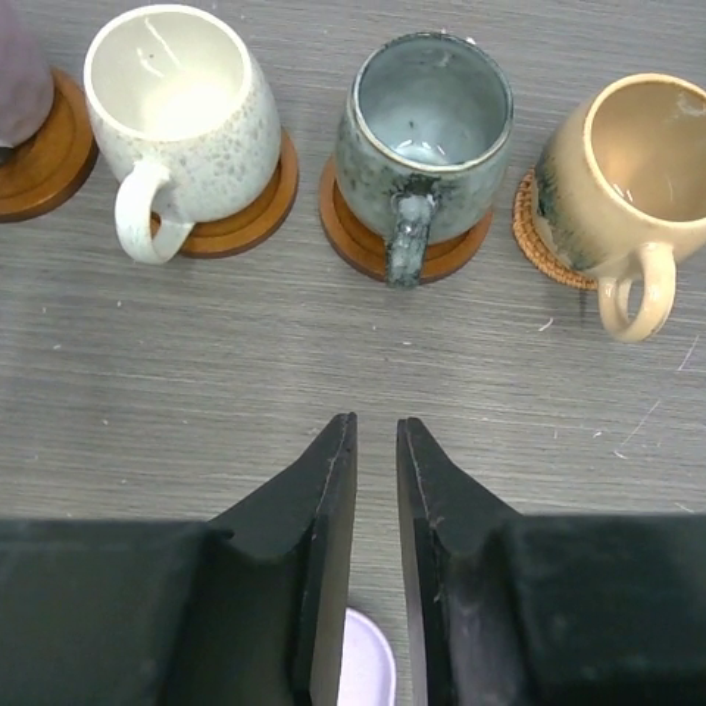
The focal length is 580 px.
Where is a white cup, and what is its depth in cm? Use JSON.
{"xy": [180, 99], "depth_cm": 30.8}
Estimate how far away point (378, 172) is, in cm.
27.8
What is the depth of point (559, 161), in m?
0.294
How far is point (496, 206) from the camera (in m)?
0.375
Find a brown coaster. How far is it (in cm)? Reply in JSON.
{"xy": [49, 165], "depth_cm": 34.6}
